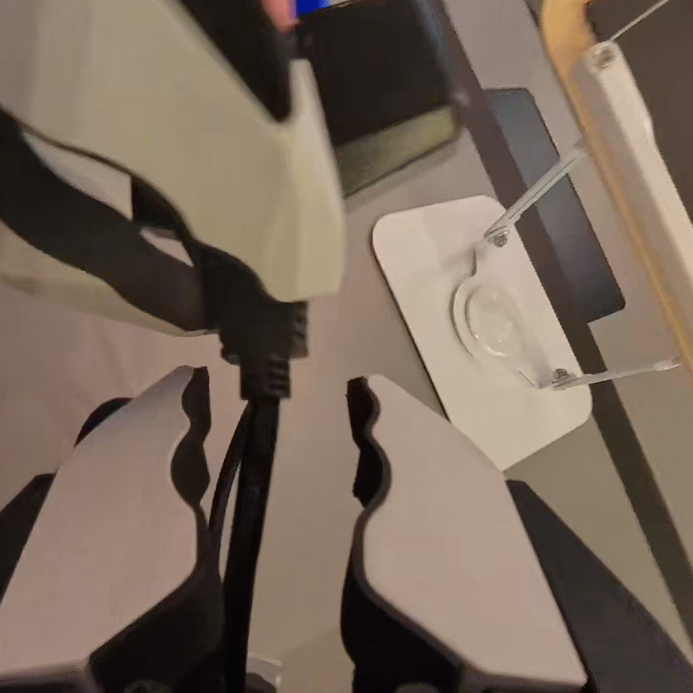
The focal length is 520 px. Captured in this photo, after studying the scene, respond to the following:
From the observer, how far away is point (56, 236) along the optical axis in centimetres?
9.4

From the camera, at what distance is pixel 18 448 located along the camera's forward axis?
0.841 ft

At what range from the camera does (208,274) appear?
120 mm

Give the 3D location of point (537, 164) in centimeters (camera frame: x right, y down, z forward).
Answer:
(18.4, -17.7, 59.1)

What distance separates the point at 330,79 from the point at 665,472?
0.547m

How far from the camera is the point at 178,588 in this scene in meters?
0.064

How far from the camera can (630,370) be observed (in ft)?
1.249

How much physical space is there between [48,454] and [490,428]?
32.6cm

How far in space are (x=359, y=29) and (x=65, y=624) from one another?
12.2 cm

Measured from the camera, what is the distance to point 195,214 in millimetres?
84

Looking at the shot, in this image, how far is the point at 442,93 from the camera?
0.119 m

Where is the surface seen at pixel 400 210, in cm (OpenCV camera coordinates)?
(3.9, -10.9, 46.9)

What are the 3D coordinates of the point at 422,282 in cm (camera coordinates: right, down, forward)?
(5.6, -4.8, 44.9)

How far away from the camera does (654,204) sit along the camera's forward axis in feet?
1.003

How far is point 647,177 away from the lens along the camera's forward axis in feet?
1.003
